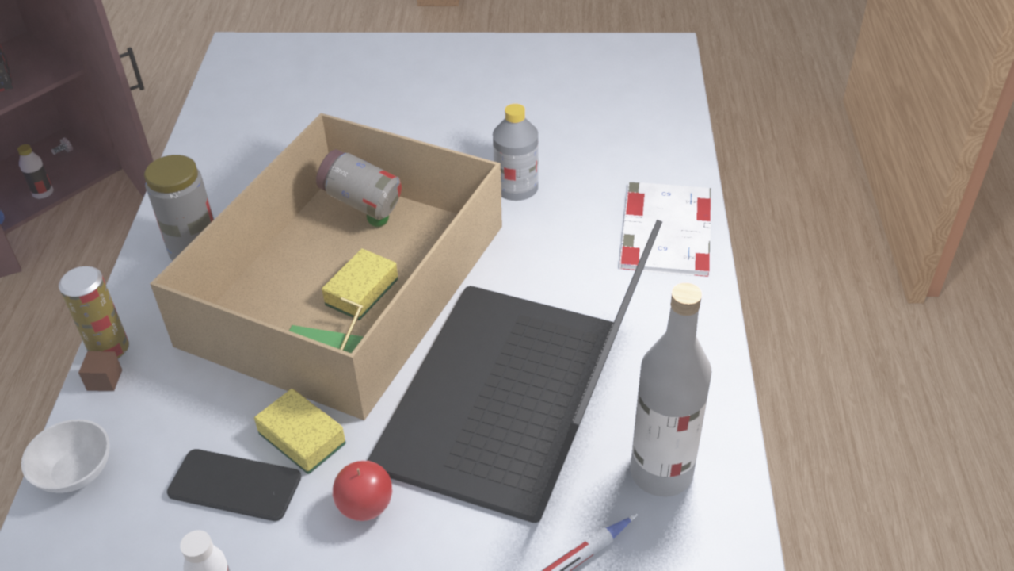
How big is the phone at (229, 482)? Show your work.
Real span ≈ 14.8 cm
Opposite edges: (177, 471), (292, 496)
Span in the image = √((292 − 177)² + (496 − 471)²) = 118 px
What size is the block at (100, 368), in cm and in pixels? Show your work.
Real span ≈ 5.0 cm
Opposite edges: (100, 351), (100, 390)
Span in the image = 390 − 351 = 39 px
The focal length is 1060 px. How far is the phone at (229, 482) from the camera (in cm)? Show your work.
Depth = focal length × real span ÷ span in the image = 1060 × 14.8 ÷ 118 = 132.9 cm
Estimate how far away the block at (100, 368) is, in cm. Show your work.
Depth = focal length × real span ÷ span in the image = 1060 × 5.0 ÷ 39 = 135.9 cm
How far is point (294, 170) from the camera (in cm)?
156.6
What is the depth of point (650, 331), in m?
1.428
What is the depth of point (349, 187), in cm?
151.2
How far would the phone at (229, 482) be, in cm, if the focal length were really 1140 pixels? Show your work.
Depth = focal length × real span ÷ span in the image = 1140 × 14.8 ÷ 118 = 143.0 cm
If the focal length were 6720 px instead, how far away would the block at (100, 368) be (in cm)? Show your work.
Depth = focal length × real span ÷ span in the image = 6720 × 5.0 ÷ 39 = 861.5 cm
